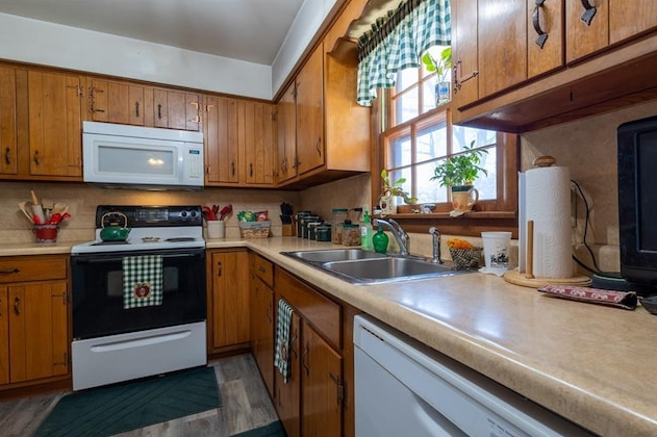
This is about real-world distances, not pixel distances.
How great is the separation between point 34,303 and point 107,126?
1.32 m

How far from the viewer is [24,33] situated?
2197 millimetres

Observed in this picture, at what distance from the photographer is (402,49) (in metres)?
1.51

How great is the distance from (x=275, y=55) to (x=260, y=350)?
2.48 meters

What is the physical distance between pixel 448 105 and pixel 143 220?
2511 mm

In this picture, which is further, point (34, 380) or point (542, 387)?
point (34, 380)

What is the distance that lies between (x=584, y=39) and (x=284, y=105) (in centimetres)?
232

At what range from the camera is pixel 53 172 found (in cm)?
227

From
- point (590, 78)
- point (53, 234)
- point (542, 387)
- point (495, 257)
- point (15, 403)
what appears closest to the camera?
point (542, 387)

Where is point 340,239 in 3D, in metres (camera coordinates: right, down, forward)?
(0.09, 0.15, 2.10)

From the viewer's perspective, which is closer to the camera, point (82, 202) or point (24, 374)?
point (24, 374)

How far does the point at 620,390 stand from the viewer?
1.12 feet

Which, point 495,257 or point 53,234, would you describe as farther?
point 53,234

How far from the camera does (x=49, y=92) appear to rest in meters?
2.24

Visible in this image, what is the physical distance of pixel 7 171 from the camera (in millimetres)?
2165

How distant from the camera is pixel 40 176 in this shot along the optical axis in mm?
2236

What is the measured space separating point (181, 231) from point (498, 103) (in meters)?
2.64

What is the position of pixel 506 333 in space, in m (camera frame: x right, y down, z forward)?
(0.30, 0.19, 0.51)

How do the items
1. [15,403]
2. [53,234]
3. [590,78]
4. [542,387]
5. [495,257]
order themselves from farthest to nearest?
[53,234]
[15,403]
[495,257]
[590,78]
[542,387]

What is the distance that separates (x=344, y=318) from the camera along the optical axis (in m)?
0.93

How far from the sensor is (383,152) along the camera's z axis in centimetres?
190

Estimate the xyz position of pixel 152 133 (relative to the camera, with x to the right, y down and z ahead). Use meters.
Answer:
(-1.43, -0.69, 2.46)

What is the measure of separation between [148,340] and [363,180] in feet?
6.08
